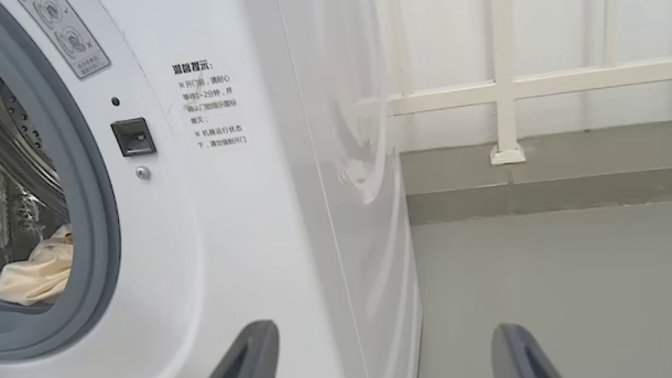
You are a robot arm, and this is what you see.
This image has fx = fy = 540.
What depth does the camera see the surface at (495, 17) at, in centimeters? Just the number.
96.9
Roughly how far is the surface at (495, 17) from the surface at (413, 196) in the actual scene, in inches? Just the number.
13.9
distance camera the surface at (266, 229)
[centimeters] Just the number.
32.8
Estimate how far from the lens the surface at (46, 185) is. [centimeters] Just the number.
61.9
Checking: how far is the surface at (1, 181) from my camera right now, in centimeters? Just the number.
60.2
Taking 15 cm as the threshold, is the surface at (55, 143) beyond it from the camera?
Yes
